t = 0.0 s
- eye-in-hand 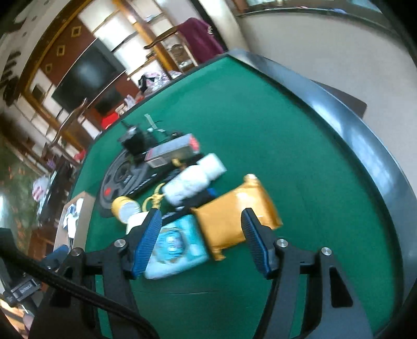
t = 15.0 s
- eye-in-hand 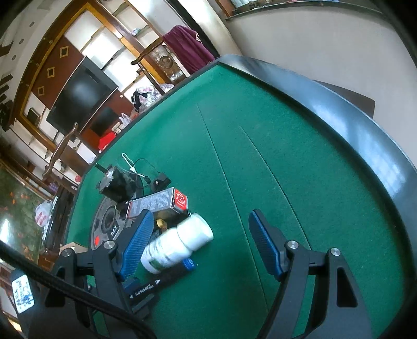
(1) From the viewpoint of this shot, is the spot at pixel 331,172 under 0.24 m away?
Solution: yes
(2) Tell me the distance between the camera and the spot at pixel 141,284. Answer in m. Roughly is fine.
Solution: about 0.16 m
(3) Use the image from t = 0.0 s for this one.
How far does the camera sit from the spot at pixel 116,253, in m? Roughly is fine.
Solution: about 0.06 m
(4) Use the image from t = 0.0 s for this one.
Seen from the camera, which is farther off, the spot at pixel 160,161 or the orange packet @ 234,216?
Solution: the spot at pixel 160,161
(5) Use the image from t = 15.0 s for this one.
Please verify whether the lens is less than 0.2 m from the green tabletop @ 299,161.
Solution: yes
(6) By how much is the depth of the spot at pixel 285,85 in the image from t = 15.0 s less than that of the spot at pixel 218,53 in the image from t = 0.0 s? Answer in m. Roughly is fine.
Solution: 0.70 m
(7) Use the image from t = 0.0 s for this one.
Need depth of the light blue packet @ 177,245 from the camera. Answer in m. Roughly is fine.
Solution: about 0.15 m
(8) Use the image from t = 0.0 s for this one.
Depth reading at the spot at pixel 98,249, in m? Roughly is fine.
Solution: about 0.25 m
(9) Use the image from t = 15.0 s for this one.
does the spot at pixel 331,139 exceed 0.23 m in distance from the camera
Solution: no
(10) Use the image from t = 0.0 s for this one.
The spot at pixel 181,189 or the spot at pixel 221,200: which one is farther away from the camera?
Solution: the spot at pixel 181,189
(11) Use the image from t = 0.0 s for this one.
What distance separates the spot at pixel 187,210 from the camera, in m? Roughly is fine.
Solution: about 0.18 m
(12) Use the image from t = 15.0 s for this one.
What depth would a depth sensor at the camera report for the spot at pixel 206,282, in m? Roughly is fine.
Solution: about 0.13 m
